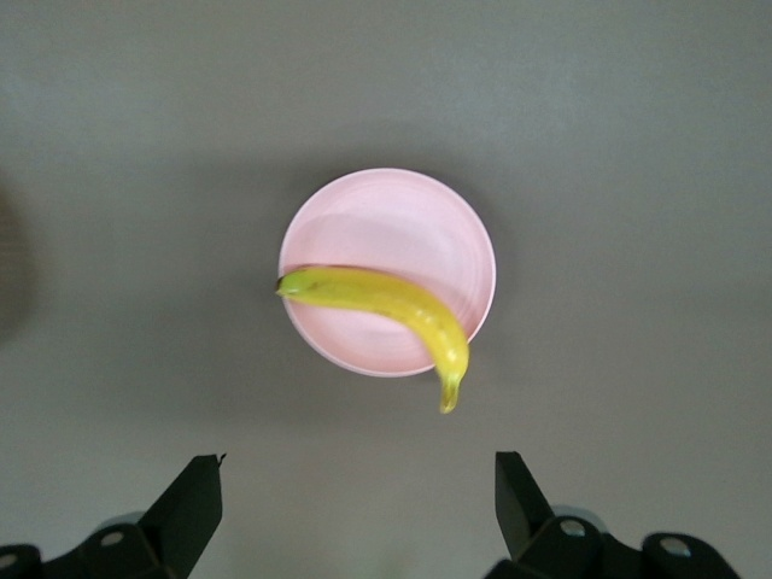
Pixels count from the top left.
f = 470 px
remaining stroke from the jaw tips to the pink plate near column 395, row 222 (mm) ... 277
the pink plate side relative to gripper (left/right) ... right
claw alignment to the banana (mm) ... 40 to the left, then 35 up
the pink plate vertical offset from gripper line, gripper frame (mm) ... 91 up
